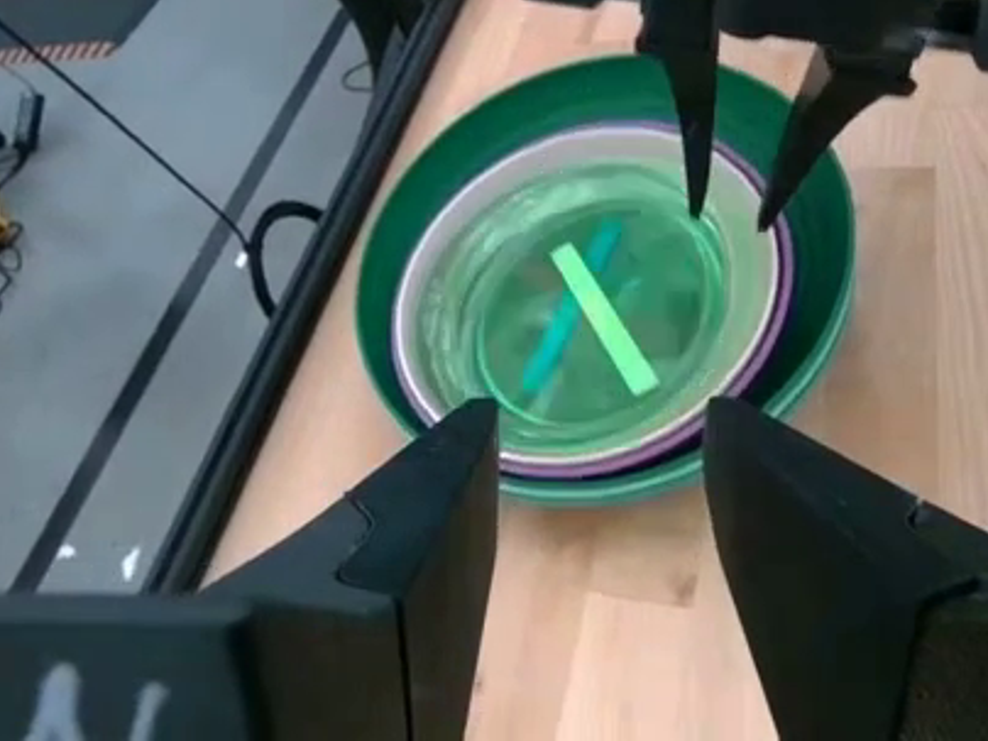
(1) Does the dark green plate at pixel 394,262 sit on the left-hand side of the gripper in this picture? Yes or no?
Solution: yes
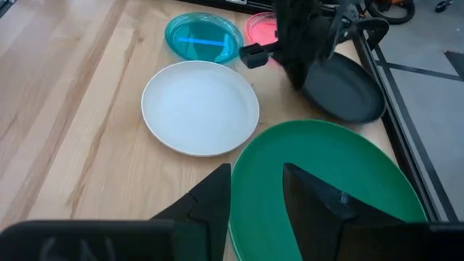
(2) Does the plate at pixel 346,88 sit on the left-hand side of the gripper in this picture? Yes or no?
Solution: no
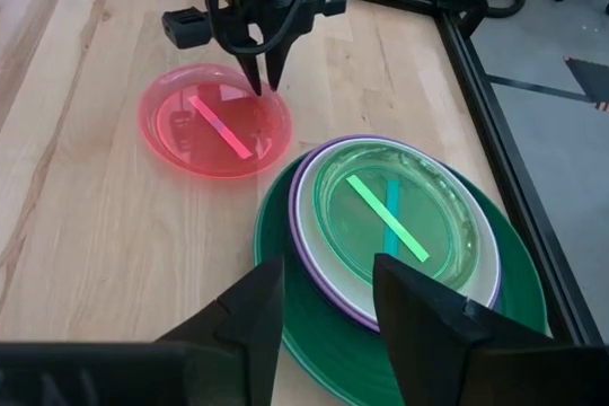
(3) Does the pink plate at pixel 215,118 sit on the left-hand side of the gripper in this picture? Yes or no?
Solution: yes
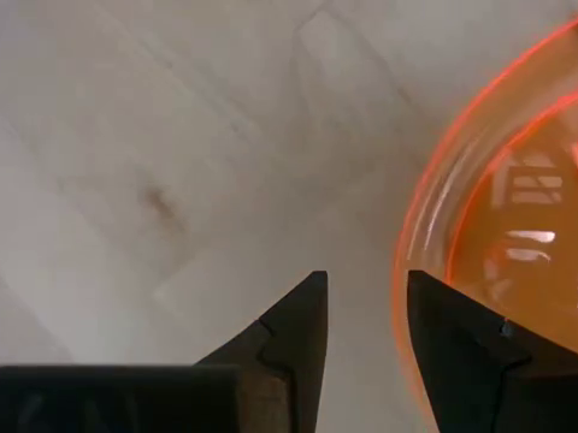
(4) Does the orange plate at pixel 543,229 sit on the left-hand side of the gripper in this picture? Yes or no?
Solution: no
